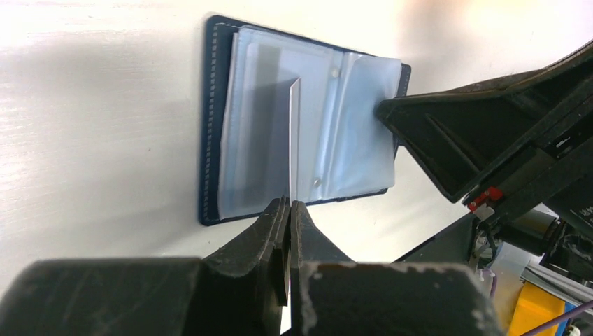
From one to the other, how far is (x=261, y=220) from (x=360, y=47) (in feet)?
0.47

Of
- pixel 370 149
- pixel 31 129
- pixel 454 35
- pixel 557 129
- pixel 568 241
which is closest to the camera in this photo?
pixel 31 129

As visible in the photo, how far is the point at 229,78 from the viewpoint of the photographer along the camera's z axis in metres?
0.15

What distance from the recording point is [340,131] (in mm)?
203

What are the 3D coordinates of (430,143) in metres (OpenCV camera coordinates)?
(0.082, -0.017, 0.190)

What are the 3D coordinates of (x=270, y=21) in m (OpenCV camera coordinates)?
(-0.015, -0.077, 0.155)

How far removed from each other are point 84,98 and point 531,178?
205mm

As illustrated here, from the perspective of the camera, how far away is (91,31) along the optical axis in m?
0.11

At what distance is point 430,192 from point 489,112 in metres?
0.17

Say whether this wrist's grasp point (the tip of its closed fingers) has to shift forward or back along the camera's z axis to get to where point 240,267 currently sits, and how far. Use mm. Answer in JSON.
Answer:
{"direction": "back", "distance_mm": 80}

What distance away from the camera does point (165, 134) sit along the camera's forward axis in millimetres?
140

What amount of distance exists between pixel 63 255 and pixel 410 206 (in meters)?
0.27

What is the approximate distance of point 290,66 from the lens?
0.549 feet

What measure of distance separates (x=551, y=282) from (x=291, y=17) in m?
0.82

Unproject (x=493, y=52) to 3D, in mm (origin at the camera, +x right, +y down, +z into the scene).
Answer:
(196, -120, 305)

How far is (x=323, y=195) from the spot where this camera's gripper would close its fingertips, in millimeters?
66

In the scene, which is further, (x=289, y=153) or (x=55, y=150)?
(x=289, y=153)

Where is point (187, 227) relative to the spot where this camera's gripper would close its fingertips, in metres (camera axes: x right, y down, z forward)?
(-0.056, 0.014, 0.012)

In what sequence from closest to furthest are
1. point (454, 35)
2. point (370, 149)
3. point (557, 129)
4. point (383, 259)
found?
point (557, 129) < point (370, 149) < point (454, 35) < point (383, 259)

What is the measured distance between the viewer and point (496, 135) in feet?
0.53

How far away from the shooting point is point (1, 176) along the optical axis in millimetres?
111

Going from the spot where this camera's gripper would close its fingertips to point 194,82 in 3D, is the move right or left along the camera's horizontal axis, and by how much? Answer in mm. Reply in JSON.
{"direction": "left", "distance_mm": 45}

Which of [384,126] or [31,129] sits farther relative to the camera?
[384,126]

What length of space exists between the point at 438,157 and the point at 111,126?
0.18 metres

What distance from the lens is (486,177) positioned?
16.4 centimetres

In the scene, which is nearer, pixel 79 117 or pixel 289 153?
pixel 79 117

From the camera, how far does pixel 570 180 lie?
0.14 m
